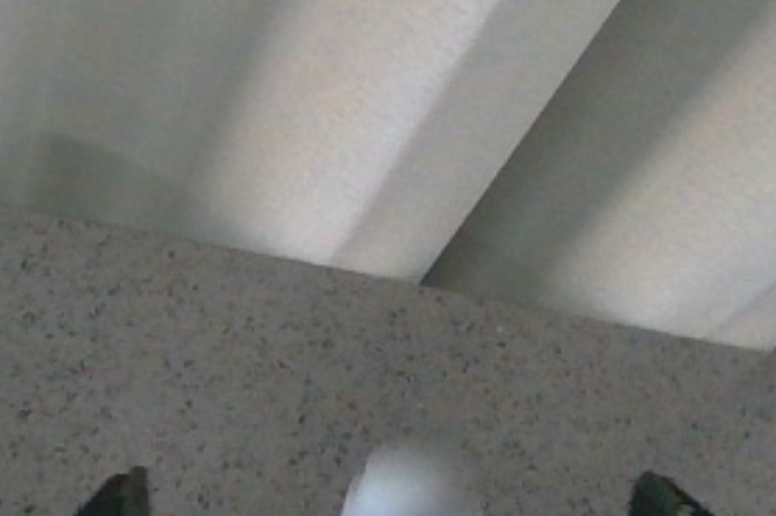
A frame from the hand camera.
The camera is 0.24 metres above the tabletop.
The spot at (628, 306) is 0.00 metres above the tabletop.
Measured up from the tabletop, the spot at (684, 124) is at 0.07 metres.
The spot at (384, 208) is 0.03 metres above the tabletop.
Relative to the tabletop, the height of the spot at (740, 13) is 0.12 metres.
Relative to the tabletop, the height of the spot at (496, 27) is 0.11 metres.
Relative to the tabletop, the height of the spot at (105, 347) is 0.00 metres.
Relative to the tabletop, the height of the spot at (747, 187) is 0.07 metres.
